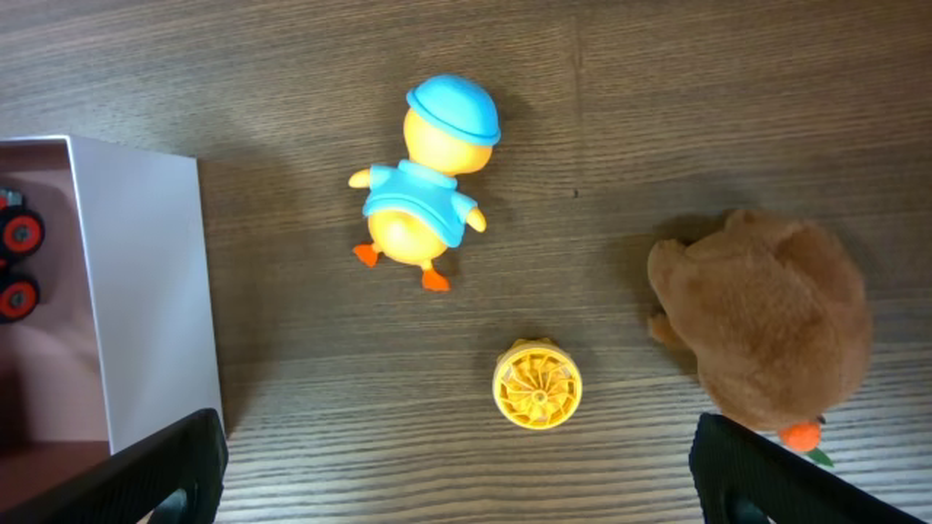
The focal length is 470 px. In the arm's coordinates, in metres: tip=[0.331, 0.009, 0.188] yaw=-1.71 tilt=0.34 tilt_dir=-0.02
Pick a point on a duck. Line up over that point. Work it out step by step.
Duck: pixel (418, 213)
Spot straight below the gripper: (476, 288)
Offset right in the image: about -0.030 m
Offset up in the image: about 0.046 m
Image right, in the arm's axes = (cos(yaw), sin(yaw)) = (cos(-1.71), sin(-1.71)) = (-0.139, -0.990)
Image up, in the arm's axes = (-sin(yaw), cos(yaw)) = (0.990, -0.139)
Move = offset right * image right + offset up * image up = -0.030 * (-0.139, -0.990) + 0.046 * (0.990, -0.139) = (0.050, 0.023) m
Target = tip + move = (0.331, 0.009) + (0.050, 0.023) = (0.381, 0.032) m
Length of the move = sqrt(0.050^2 + 0.023^2) = 0.055 m
Lined up before moving (within 0.02 m)? 0.055 >= 0.02, so no
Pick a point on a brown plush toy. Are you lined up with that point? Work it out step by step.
Brown plush toy: pixel (759, 288)
Spot straight below the gripper: (476, 288)
Offset right in the image: about 0.125 m
Offset up in the image: about 0.014 m
Image right, in the arm's axes = (cos(yaw), sin(yaw)) = (cos(-1.71), sin(-1.71)) = (-0.139, -0.990)
Image up, in the arm's axes = (-sin(yaw), cos(yaw)) = (0.990, -0.139)
Move = offset right * image right + offset up * image up = 0.125 * (-0.139, -0.990) + 0.014 * (0.990, -0.139) = (-0.004, -0.126) m
Target = tip + move = (0.331, 0.009) + (-0.004, -0.126) = (0.327, -0.117) m
Length of the move = sqrt((-0.004)^2 + (-0.126)^2) = 0.126 m
Lined up (within 0.02 m)? 0.126 >= 0.02, so no
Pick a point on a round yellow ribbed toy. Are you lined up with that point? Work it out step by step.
Round yellow ribbed toy: pixel (539, 379)
Spot straight below the gripper: (476, 288)
Offset right in the image: about 0.037 m
Offset up in the image: about -0.047 m
Image right, in the arm's axes = (cos(yaw), sin(yaw)) = (cos(-1.71), sin(-1.71)) = (-0.139, -0.990)
Image up, in the arm's axes = (-sin(yaw), cos(yaw)) = (0.990, -0.139)
Move = offset right * image right + offset up * image up = 0.037 * (-0.139, -0.990) + (-0.047) * (0.990, -0.139) = (-0.052, -0.030) m
Target = tip + move = (0.331, 0.009) + (-0.052, -0.030) = (0.279, -0.021) m
Length of the move = sqrt((-0.052)^2 + (-0.030)^2) = 0.060 m
Lined up (within 0.02 m)? 0.060 >= 0.02, so no
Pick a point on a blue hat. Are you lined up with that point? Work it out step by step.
Blue hat: pixel (452, 102)
Spot straight below the gripper: (476, 288)
Offset right in the image: about -0.012 m
Offset up in the image: about 0.102 m
Image right, in the arm's axes = (cos(yaw), sin(yaw)) = (cos(-1.71), sin(-1.71)) = (-0.139, -0.990)
Image up, in the arm's axes = (-sin(yaw), cos(yaw)) = (0.990, -0.139)
Move = offset right * image right + offset up * image up = -0.012 * (-0.139, -0.990) + 0.102 * (0.990, -0.139) = (0.103, -0.002) m
Target = tip + move = (0.331, 0.009) + (0.103, -0.002) = (0.434, 0.007) m
Length of the move = sqrt(0.103^2 + (-0.002)^2) = 0.103 m
Lined up (within 0.02 m)? 0.103 >= 0.02, so no
